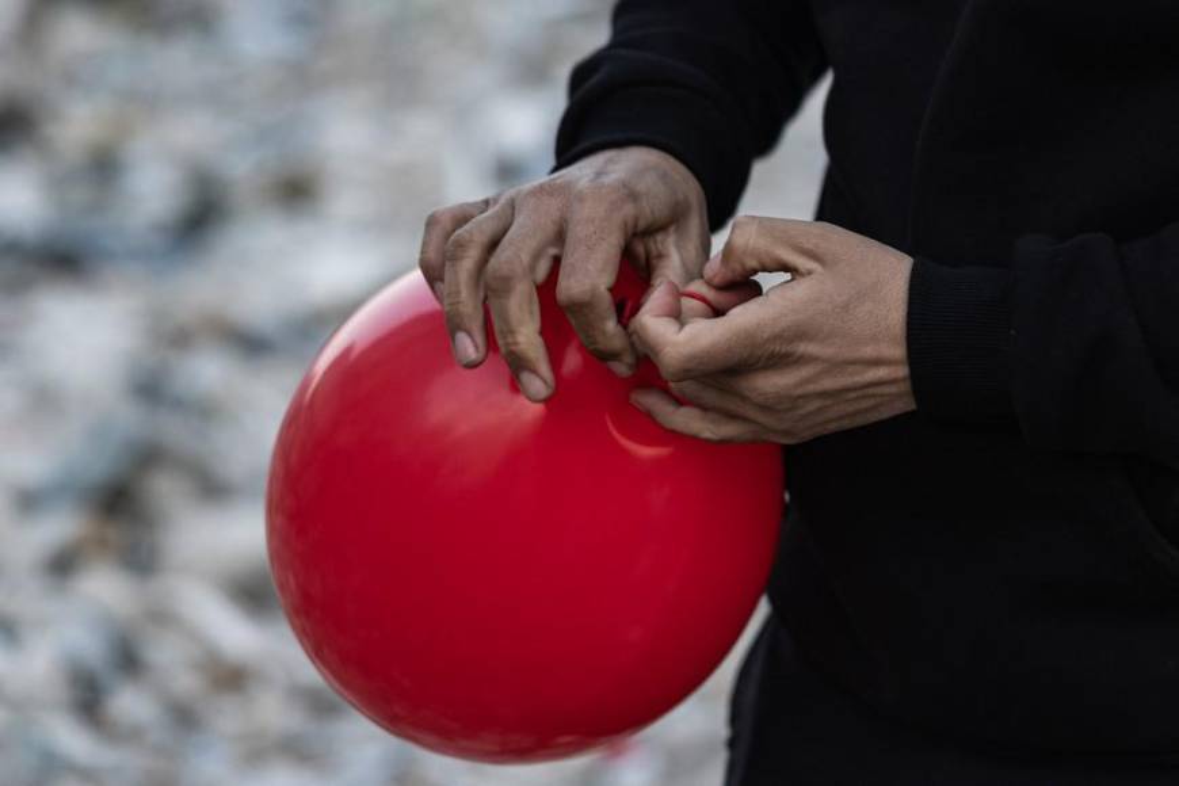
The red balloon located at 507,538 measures 21.3 cm across.
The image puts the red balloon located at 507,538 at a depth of 111.4 cm.
